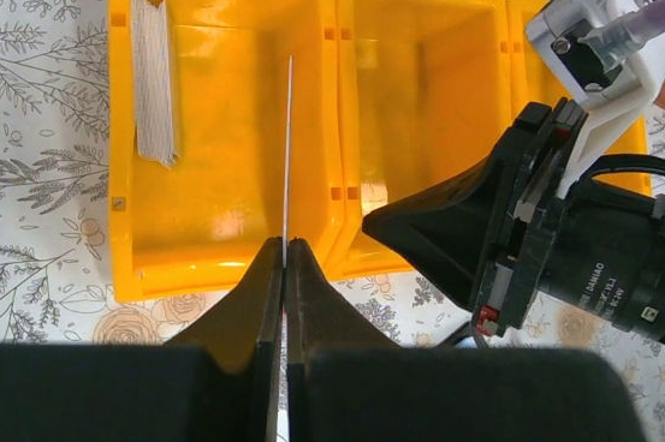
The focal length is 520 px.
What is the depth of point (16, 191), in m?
0.30
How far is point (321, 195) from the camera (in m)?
0.29
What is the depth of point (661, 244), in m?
0.20
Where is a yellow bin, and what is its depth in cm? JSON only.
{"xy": [195, 213], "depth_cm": 33.4}
